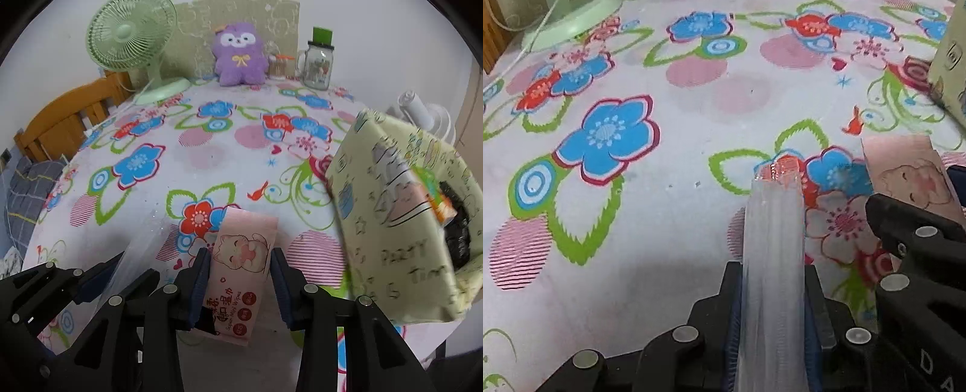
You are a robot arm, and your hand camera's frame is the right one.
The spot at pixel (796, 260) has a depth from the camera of 4.5 in.
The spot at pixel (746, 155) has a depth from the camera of 7.9 in.
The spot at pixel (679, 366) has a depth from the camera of 2.9 in.
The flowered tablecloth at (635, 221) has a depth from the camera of 7.2 in.
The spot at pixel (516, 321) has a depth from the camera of 6.0 in.
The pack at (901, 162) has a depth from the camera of 5.3 in.
